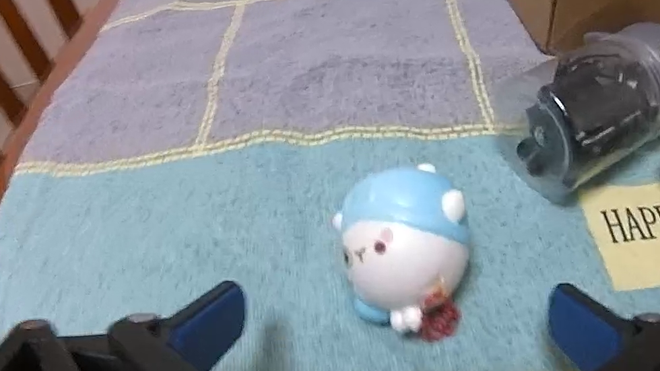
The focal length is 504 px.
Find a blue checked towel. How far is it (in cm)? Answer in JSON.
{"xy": [285, 40], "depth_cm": 29.7}
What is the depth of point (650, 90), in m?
0.20
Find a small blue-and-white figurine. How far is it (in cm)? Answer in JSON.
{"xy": [400, 250], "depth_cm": 15.1}
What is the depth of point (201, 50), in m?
0.30
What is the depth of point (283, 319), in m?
0.18
